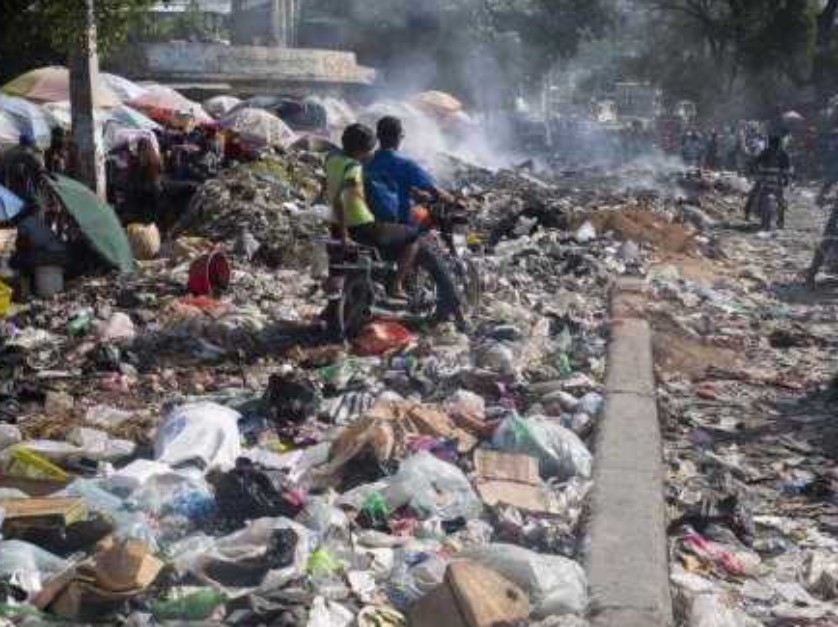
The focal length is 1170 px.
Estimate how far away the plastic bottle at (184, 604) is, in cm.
393.0
